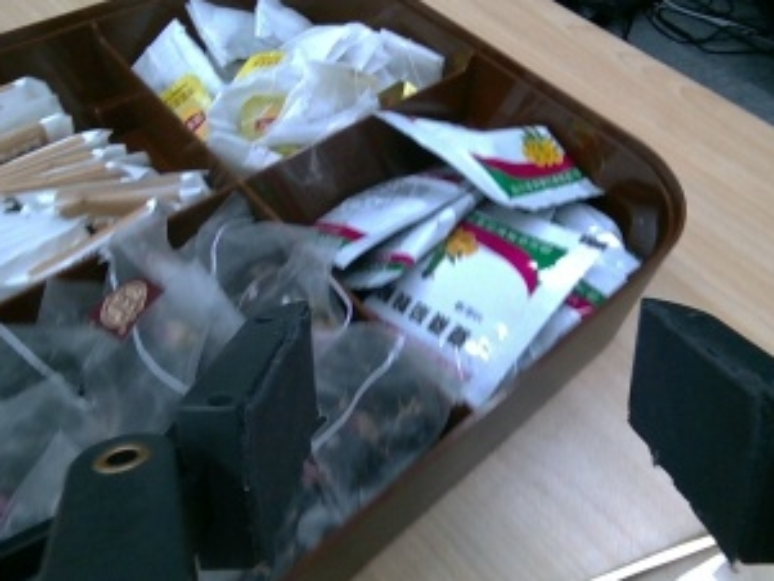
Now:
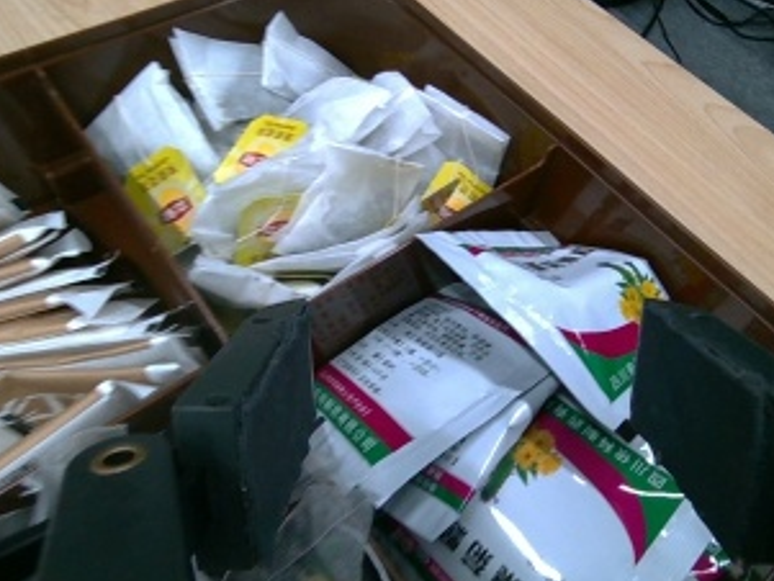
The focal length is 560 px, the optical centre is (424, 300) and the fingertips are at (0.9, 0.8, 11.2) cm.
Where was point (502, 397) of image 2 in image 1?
[433, 208]
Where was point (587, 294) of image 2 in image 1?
[495, 138]
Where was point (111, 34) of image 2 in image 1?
[142, 0]
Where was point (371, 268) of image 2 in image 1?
[338, 134]
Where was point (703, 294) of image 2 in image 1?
[594, 150]
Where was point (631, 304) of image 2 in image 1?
[531, 151]
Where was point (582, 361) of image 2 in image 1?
[490, 175]
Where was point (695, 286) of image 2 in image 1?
[588, 144]
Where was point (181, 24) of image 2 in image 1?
out of view
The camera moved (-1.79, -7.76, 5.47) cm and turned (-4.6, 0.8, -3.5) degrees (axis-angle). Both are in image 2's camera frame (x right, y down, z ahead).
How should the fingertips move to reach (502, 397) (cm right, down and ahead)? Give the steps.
Match in image 1: (433, 208)
Lens distortion: small
With the camera's turn undone = (433, 208) rotated by (4.6, -0.8, 3.5) degrees = (432, 162)
Parallax in y = 162 - 397 = -235 px
Pixels from centre = 162 - 300 = -138 px
Depth = (focal length × move down - pixels from centre × move ahead) / parallax = (560 × (-7.76) - (-138) × 5.47) / (-235) = (-4345.6 - (-754.86)) / (-235) = -3590.74 / (-235) = 15.3 cm
Right of the camera = (x - centre x) × depth / focal length = (502 - 424) × 15.3 / 560 = 2.1 cm
Down from the camera = (y - centre y) × depth / focal length = (397 - 300) × 15.3 / 560 = 2.7 cm
From the fingertips = (right, down, depth) - fingertips = (2.1, 2.7, 15.3) - (0.9, 0.8, 11.2) = (1.2, 1.9, 4.1) cm
Would the fingertips close on that exact spot? no
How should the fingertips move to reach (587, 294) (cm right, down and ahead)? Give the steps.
Match in image 1: (495, 138)
Lens distortion: small
With the camera's turn undone = (495, 138) rotated by (4.6, -0.8, 3.5) degrees = (500, 93)
Parallax in y = 93 - 294 = -201 px
Pixels from centre = 93 - 300 = -207 px
Depth = (focal length × move down - pixels from centre × move ahead) / parallax = (560 × (-7.76) - (-207) × 5.47) / (-201) = (-4345.6 - (-1132.29)) / (-201) = -3213.31 / (-201) = 16.0 cm
Right of the camera = (x - centre x) × depth / focal length = (587 - 424) × 16.0 / 560 = 4.7 cm
Down from the camera = (y - centre y) × depth / focal length = (294 - 300) × 16.0 / 560 = -0.2 cm
From the fingertips = (right, down, depth) - fingertips = (4.7, -0.2, 16.0) - (0.9, 0.8, 11.2) = (3.8, -1.0, 4.8) cm
Would the fingertips close on that exact spot? no
